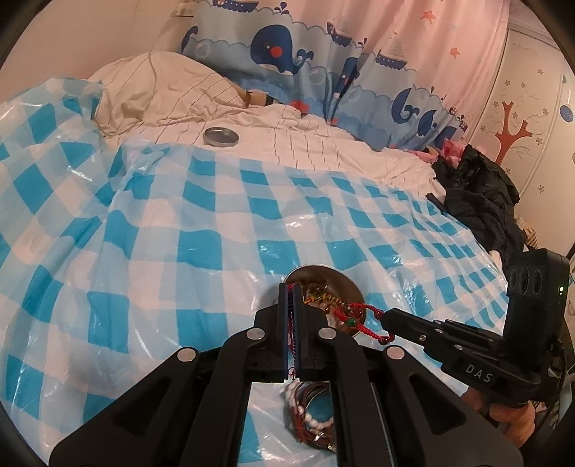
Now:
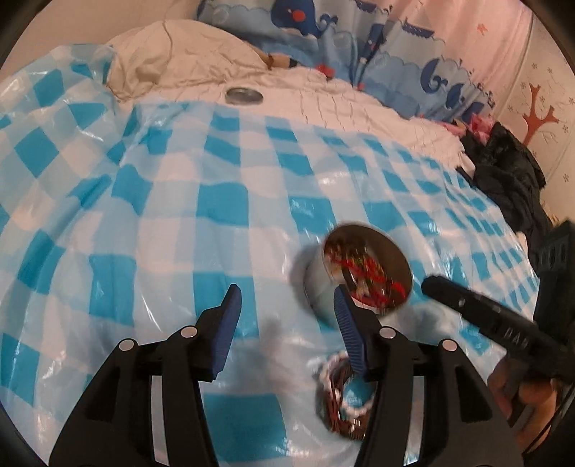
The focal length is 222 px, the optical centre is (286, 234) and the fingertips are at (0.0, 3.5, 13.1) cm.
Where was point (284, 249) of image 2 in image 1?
[253, 289]
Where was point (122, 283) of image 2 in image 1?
[117, 318]
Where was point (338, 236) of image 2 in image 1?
[301, 275]
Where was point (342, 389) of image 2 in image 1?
[306, 405]
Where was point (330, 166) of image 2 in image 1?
[297, 209]
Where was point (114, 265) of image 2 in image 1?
[110, 302]
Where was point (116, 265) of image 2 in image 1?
[111, 302]
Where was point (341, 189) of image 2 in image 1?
[306, 231]
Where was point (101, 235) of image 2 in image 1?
[97, 275]
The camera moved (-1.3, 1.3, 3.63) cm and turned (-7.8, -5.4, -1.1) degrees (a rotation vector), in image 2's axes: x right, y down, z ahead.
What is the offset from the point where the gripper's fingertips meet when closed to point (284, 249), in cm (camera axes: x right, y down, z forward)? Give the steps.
Match in image 1: (253, 289)
Lens distortion: too large to triangulate
Estimated depth ≈ 22.0 cm
Right of the camera ≈ -0.1 cm
Down from the camera ≈ 1.6 cm
From the fingertips = (right, down, depth) − fingertips = (-0.1, 1.6, 22.0) − (0.0, 3.5, 13.1) = (-0.1, -1.9, 8.9) cm
If I closed now, would that point be between the fingertips? no
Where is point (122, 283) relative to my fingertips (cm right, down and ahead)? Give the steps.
Match in image 1: (117, 318)
Lens distortion: too large to triangulate
Estimated depth ≈ 13.4 cm
Right of the camera ≈ -12.7 cm
Down from the camera ≈ 3.9 cm
From the fingertips = (right, down, depth) − fingertips = (-12.7, 3.9, 13.4) − (0.0, 3.5, 13.1) = (-12.7, 0.4, 0.3) cm
If I closed now, would that point be between the fingertips? no
